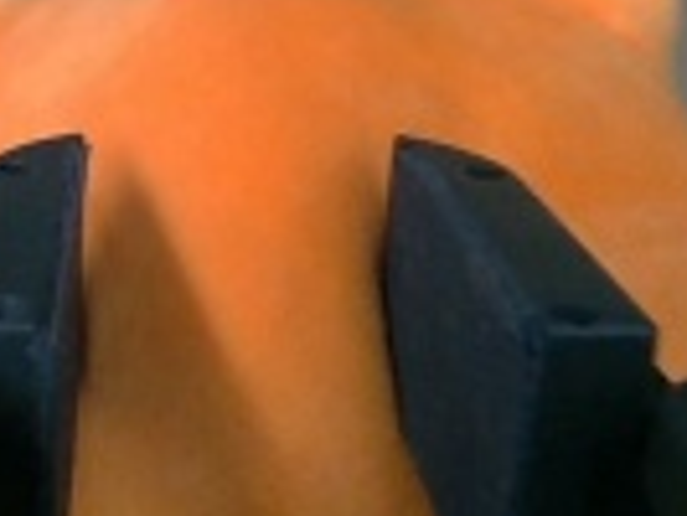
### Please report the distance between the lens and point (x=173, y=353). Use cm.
10.0 cm

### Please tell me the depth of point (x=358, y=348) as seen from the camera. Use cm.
10.5 cm

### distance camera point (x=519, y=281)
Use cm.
8.1 cm

